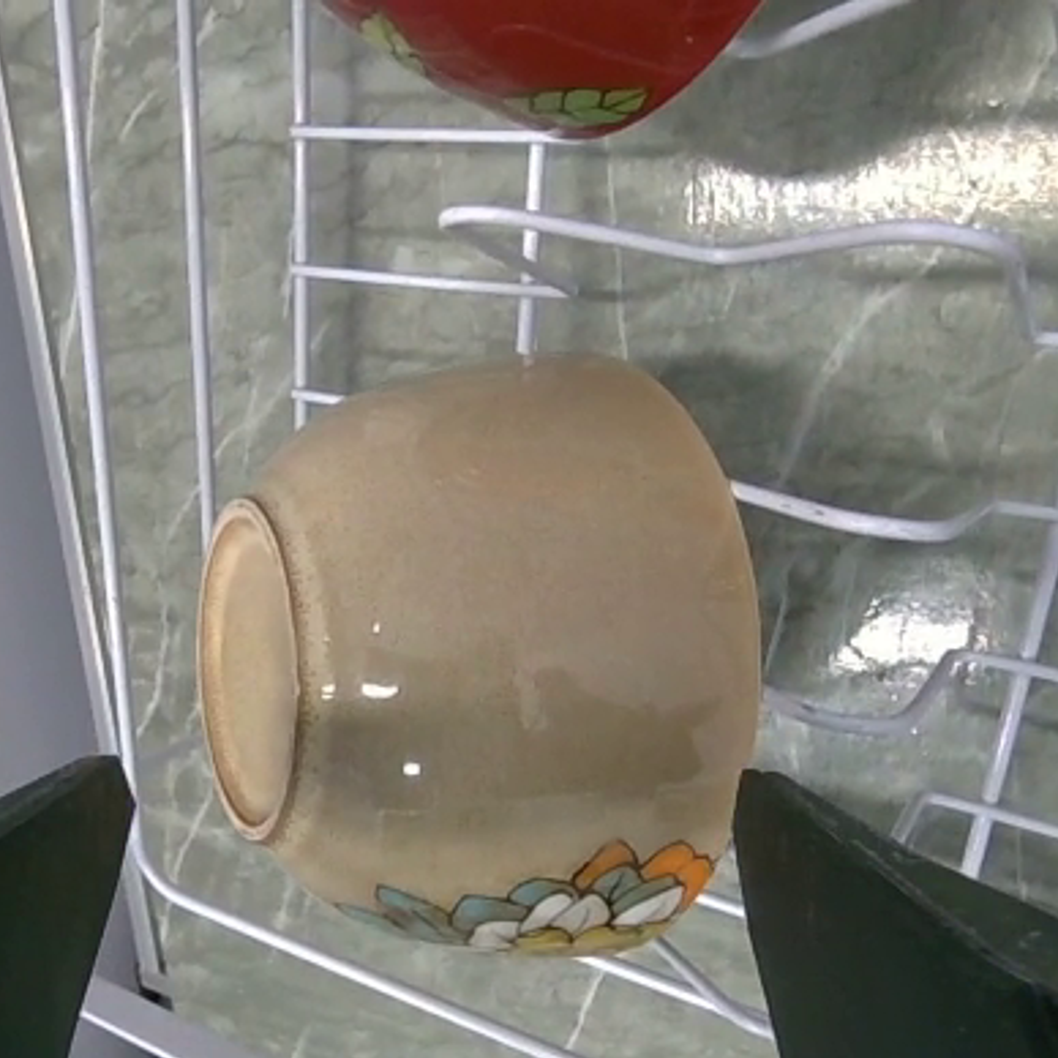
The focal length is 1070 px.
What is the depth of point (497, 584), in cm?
15.2
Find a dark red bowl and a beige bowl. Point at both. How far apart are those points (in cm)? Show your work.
Dark red bowl: at (563, 66), depth ~ 14.6 cm
Beige bowl: at (478, 661), depth ~ 15.2 cm
Offset across the image ~ 8.3 cm
Depth offset = 15.2 - 14.6 = 0.6 cm
Distance = sqrt(offset across the image**2 + depth offset**2) = sqrt(8.3**2 + 0.6**2) = 8.3 cm
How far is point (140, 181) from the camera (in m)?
0.30
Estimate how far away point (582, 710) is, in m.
0.15
